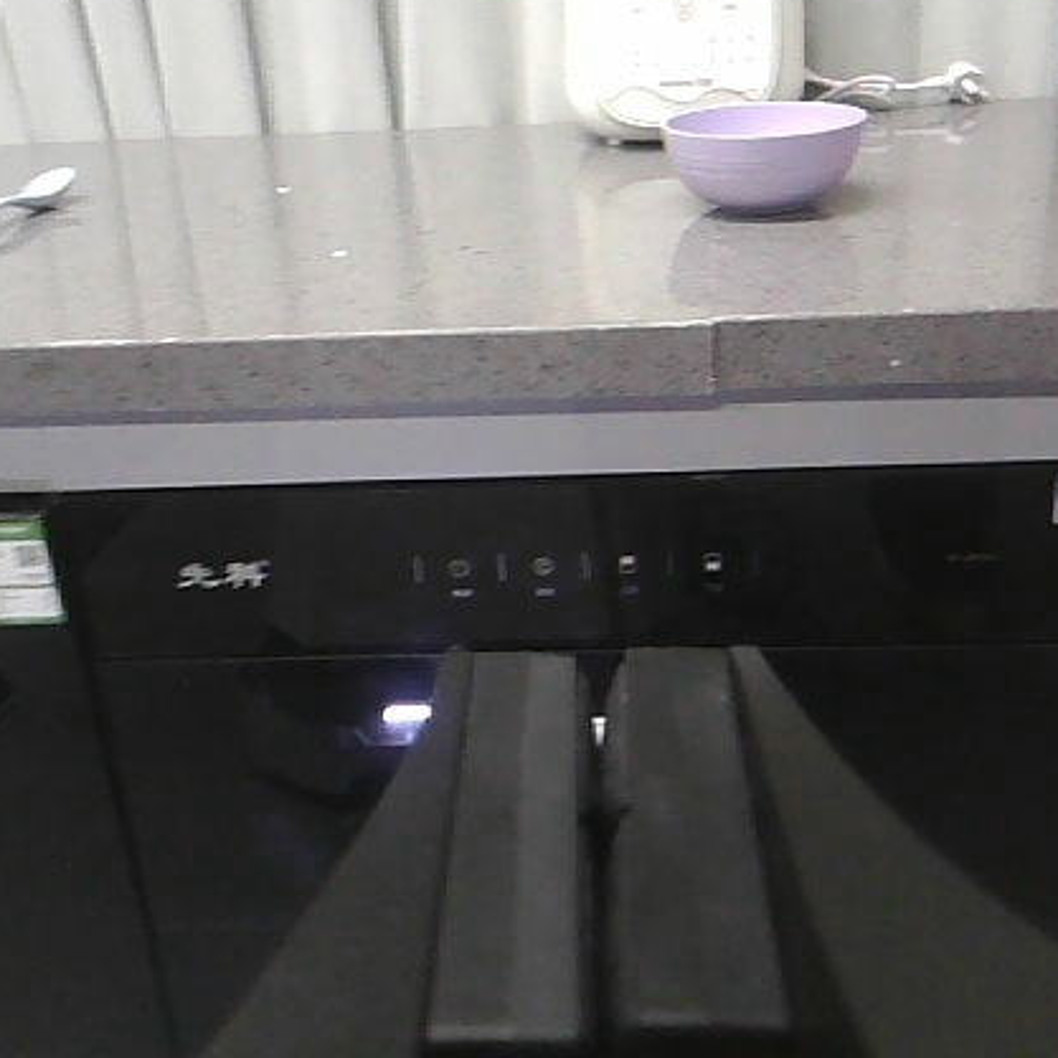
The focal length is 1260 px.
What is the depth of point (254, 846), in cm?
79.3
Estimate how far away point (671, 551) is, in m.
0.70
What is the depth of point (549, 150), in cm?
108.5
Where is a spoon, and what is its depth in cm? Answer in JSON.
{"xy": [49, 183], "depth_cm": 97.5}
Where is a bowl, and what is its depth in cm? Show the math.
Location: (759, 158)
Endpoints: (671, 158), (853, 158)
Apparent span = 853 − 671 = 182 px
Physical span ≈ 11.5 cm
Depth = focal length × physical span / apparent span = 1260 × 11.5 / 182 = 79.6 cm
